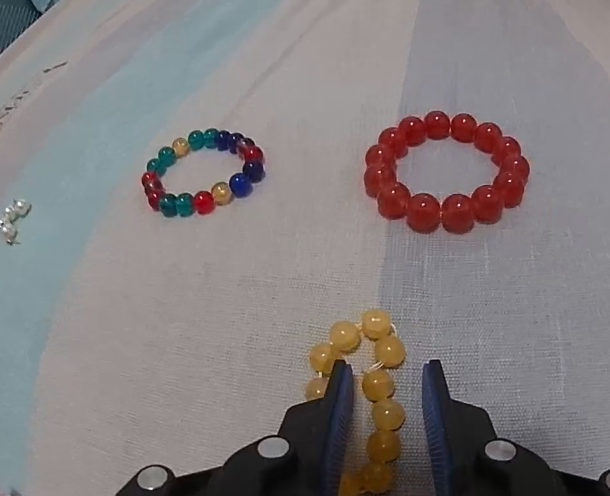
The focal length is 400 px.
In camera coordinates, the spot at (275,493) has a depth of 7 cm.
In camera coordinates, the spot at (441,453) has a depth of 7 cm.
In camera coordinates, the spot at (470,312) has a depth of 13 cm.
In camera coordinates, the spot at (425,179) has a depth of 17 cm.
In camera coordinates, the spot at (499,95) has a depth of 20 cm.
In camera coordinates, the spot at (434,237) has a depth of 15 cm.
